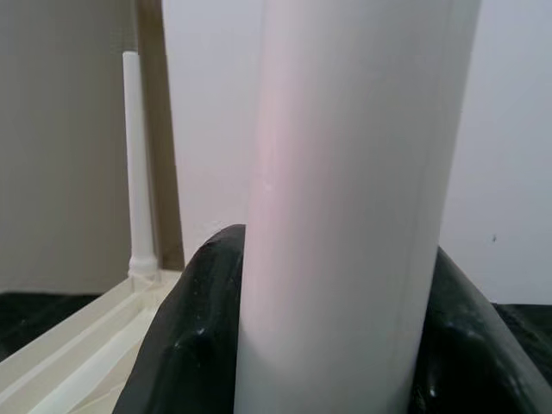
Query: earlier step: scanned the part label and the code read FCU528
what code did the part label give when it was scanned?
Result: FCU528
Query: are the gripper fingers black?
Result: yes, they're black
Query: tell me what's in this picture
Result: it's a close-up of a thick white cylindrical piece by a black gripper, with a pale ridged frame and a thin upright white post off to the left.
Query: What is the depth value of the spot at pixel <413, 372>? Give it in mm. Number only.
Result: 61
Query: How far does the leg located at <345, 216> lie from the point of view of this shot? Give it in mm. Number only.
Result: 55
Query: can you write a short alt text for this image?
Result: a smooth white cylinder fills the foreground in front of shiny black gripper fingers.
